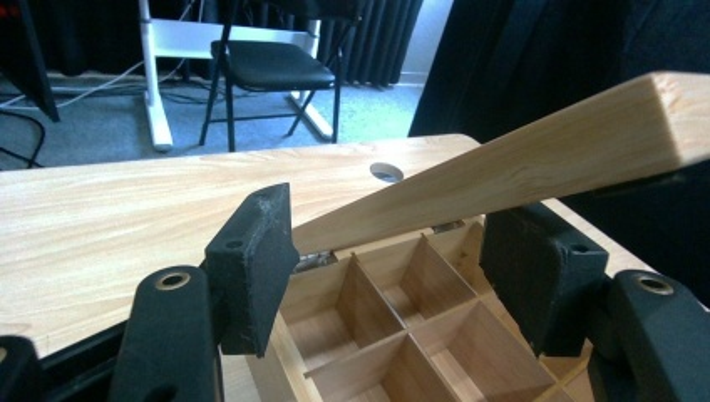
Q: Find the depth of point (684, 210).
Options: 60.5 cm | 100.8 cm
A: 100.8 cm
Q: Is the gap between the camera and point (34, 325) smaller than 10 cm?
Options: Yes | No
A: No
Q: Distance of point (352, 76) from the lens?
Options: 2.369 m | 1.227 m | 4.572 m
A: 2.369 m
